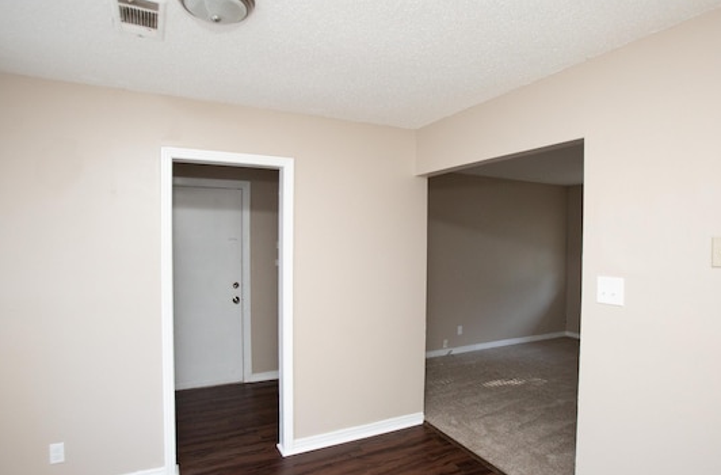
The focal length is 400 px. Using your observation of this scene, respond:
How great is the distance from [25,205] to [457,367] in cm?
436

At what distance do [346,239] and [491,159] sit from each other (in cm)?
120

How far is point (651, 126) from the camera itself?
1709 millimetres

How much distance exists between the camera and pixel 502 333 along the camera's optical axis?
19.3 ft

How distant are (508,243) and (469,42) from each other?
15.1ft

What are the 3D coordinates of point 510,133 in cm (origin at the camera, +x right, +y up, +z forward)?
(91, 63, 239)

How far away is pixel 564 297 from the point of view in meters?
6.64

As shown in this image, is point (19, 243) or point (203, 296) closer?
point (19, 243)

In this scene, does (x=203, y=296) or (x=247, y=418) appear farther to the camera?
(x=203, y=296)

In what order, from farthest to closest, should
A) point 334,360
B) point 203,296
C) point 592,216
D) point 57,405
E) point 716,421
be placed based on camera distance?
1. point 203,296
2. point 334,360
3. point 57,405
4. point 592,216
5. point 716,421

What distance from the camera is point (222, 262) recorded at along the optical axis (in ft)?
13.7

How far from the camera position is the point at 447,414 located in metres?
3.50

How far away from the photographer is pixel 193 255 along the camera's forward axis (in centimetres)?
405

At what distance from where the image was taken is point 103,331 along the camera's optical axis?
2404mm

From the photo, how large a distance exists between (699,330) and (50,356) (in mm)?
3227

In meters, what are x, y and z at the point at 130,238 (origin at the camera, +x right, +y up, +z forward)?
(-1.41, -0.01, 2.46)

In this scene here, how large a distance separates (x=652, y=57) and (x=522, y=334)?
511 centimetres

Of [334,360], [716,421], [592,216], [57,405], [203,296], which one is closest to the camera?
[716,421]

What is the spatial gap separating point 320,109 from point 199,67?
89cm

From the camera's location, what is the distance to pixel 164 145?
253 cm

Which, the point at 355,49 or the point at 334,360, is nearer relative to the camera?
the point at 355,49

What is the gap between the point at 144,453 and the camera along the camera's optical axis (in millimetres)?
2497

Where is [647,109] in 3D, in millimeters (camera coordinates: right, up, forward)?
(1259, 562, 1722)
